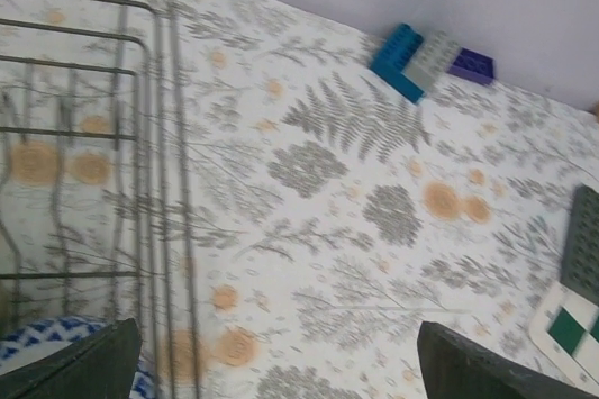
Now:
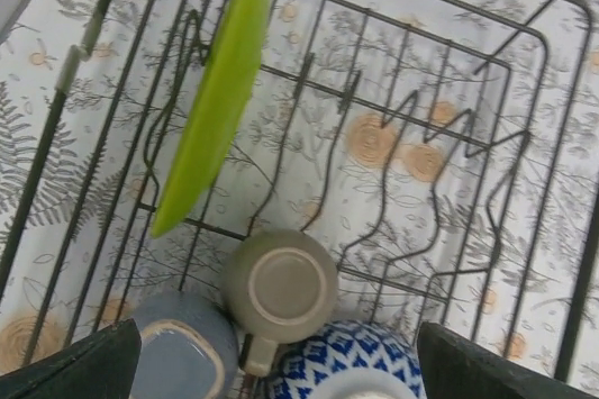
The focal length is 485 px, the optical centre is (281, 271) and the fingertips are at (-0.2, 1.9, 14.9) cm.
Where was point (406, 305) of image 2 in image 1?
[112, 294]
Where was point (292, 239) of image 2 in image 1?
out of view
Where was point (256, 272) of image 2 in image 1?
out of view
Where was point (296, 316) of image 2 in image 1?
out of view
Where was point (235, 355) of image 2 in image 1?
out of view
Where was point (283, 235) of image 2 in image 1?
out of view
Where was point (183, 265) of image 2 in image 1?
out of view
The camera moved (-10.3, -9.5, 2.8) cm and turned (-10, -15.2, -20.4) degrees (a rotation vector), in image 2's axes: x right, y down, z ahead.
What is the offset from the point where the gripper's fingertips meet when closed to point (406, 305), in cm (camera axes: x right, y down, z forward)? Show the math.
In image 1: (112, 294)
Lens distortion: small
Without the rotation = (112, 294) rotated by (10, 15.2, 20.4) degrees = (260, 175)
Shift in x = 260 − 406 = -146 px
Pixels from centre = 260 − 281 = -21 px
Depth = (focal length × move right − pixels from centre × move ahead) / shift = (485 × (-10.3) − (-21) × 2.8) / (-146) = (-4995.5 − (-58.8)) / (-146) = -4936.7 / (-146) = 33.8 cm
Right of the camera = (x − centre x) × depth / focal length = (406 − 281) × 33.8 / 485 = 8.7 cm
Down from the camera = (y − centre y) × depth / focal length = (305 − 271) × 33.8 / 485 = 2.4 cm
From the fingertips = (right, down, depth) − fingertips = (8.7, 2.4, 33.8) − (-0.2, 1.9, 14.9) = (8.9, 0.5, 18.9) cm
Between the fingers? no
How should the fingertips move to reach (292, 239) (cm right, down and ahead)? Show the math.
In image 1: out of view, so can't triangulate
Depth ≈ 25.1 cm
Right of the camera = (x − centre x) × depth / focal length = (292 − 281) × 25.1 / 485 = 0.6 cm
Down from the camera = (y − centre y) × depth / focal length = (239 − 271) × 25.1 / 485 = -1.7 cm
From the fingertips = (right, down, depth) − fingertips = (0.6, -1.7, 25.1) − (-0.2, 1.9, 14.9) = (0.8, -3.6, 10.2) cm
Between the fingers? no
